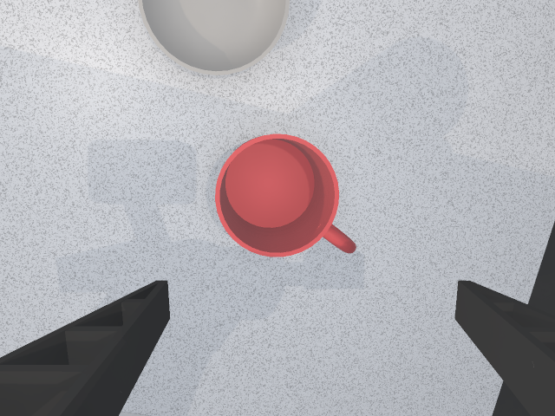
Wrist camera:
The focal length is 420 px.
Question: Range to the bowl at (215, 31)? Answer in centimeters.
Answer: 33.6 centimeters

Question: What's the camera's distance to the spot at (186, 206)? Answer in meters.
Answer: 0.361 meters

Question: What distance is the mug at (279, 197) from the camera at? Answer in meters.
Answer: 0.362 meters

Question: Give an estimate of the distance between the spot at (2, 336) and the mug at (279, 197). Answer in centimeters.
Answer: 27.2 centimeters

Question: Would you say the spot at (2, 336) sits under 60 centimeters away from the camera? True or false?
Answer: true

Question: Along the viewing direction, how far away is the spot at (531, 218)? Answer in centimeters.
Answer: 38.7 centimeters

